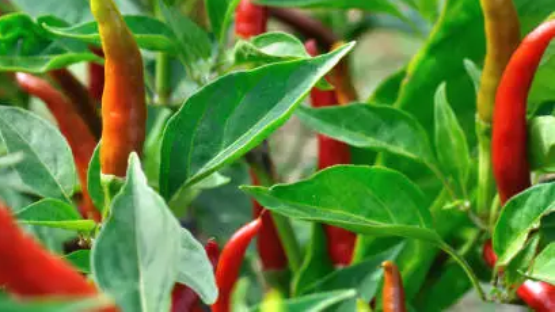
1. how long is the green leaf @ (x=354, y=201) actually, not in the image
I need it in m.
0.059 m.
2. Straight-line distance, the green leaf @ (x=354, y=201) to the orange ripening pepper @ (x=120, y=82)? I need it in m.
0.083 m.
3. Depth of the green leaf @ (x=354, y=201) from the viewer? I need it in m.
0.429 m.
